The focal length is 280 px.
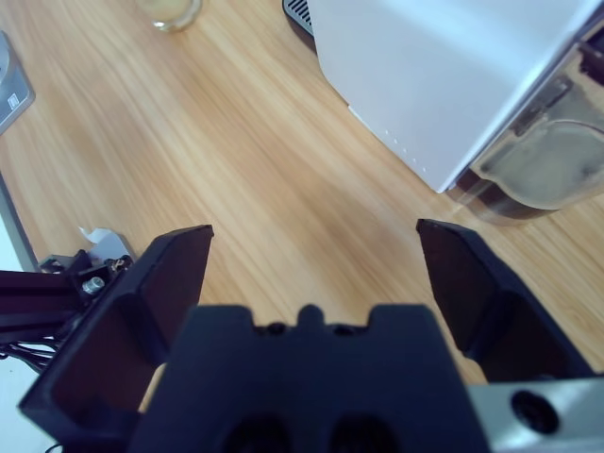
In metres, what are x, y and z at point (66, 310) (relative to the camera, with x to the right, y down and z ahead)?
(-0.206, 0.061, 0.234)

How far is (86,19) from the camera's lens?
0.375m

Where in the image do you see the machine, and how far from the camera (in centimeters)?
[444, 75], 14.7 centimeters

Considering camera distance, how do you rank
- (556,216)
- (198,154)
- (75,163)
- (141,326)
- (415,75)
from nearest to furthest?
(141,326)
(415,75)
(556,216)
(198,154)
(75,163)

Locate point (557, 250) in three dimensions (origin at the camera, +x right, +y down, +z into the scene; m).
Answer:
(0.205, 0.009, 0.229)

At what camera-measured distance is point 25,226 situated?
0.332 meters

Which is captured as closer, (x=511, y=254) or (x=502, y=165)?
(x=502, y=165)

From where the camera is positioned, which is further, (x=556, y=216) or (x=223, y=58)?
(x=223, y=58)

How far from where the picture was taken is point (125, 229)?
1.000ft

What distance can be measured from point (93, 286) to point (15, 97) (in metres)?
0.330

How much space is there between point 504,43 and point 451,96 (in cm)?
4.3

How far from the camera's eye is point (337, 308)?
0.253 meters

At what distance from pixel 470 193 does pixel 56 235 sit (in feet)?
1.438

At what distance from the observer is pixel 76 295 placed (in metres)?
0.248

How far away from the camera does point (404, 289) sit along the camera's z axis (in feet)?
0.806

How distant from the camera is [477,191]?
0.223 metres

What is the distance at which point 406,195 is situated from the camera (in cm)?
25.9

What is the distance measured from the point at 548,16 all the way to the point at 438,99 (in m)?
0.071
